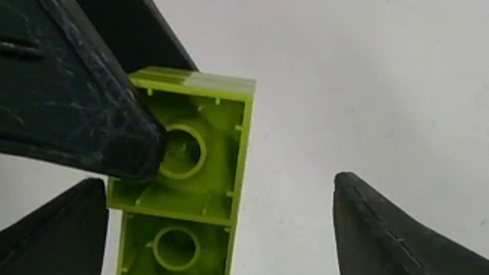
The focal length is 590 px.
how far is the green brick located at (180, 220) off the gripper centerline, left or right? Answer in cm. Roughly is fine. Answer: 1 centimeter to the left
